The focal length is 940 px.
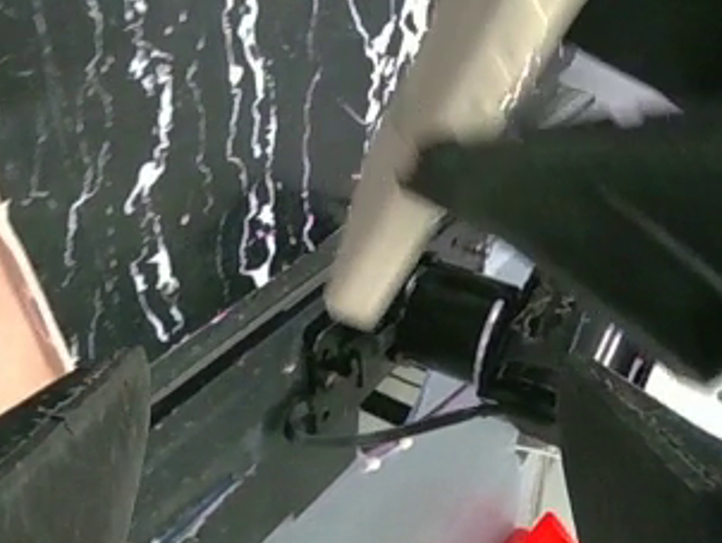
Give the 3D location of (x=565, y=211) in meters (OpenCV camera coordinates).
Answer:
(0.041, -0.012, 0.186)

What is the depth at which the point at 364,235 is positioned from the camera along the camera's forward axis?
21.1 centimetres

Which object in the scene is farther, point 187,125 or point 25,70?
point 187,125

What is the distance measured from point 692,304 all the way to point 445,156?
0.193 feet

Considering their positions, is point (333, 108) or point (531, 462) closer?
point (333, 108)

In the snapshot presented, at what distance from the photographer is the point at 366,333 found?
0.515 m

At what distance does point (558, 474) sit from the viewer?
0.973 m

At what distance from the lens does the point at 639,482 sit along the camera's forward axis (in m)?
0.109

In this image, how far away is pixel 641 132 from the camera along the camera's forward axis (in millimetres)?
173

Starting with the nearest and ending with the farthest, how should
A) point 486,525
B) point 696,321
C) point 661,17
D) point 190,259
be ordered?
point 696,321, point 661,17, point 190,259, point 486,525

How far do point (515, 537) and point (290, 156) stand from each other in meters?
0.621

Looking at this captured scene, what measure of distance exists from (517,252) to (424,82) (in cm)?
4.1

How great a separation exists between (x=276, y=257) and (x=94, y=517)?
1.009 ft

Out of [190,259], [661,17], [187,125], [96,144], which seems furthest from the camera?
[190,259]

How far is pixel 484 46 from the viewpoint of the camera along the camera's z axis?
0.553ft

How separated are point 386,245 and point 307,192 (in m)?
0.229

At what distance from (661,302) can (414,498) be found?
0.505 m

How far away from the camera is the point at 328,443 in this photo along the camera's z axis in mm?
523

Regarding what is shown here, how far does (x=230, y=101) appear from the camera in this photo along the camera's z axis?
367 mm

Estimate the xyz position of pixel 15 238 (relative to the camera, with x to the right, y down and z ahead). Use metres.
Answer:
(-0.109, -0.011, 0.296)

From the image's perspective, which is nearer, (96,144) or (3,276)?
(3,276)

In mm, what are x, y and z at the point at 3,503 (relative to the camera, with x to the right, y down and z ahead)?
(-35, 23, 92)

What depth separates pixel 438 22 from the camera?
18.1cm
